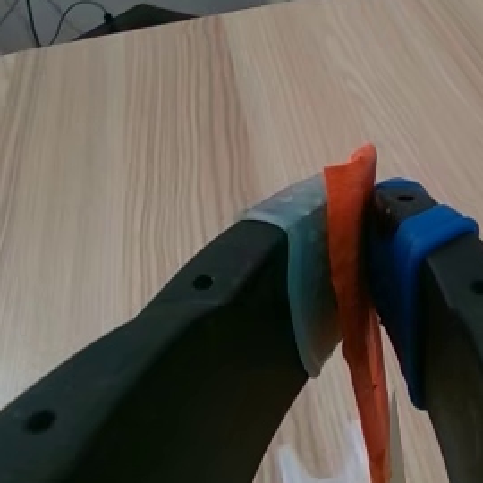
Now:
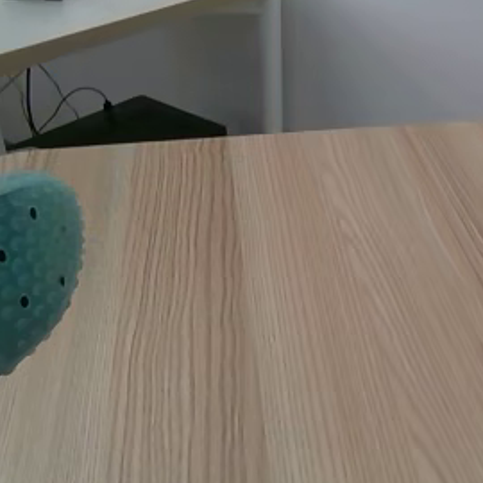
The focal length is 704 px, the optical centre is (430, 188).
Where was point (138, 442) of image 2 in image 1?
hidden
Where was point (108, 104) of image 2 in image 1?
[108, 17]
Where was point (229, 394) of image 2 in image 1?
hidden
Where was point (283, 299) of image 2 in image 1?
[293, 163]
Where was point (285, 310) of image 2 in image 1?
[296, 173]
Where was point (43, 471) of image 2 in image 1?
[63, 350]
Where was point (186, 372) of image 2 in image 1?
[199, 243]
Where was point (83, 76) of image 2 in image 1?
out of view
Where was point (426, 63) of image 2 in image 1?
out of view
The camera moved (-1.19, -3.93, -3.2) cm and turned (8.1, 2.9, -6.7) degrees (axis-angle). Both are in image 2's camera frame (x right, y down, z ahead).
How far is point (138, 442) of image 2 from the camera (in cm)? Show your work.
Same point in image 1: hidden, so can't triangulate
Estimated depth ≈ 36.8 cm
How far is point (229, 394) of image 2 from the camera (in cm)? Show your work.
Same point in image 1: hidden, so can't triangulate
Estimated depth ≈ 39.9 cm
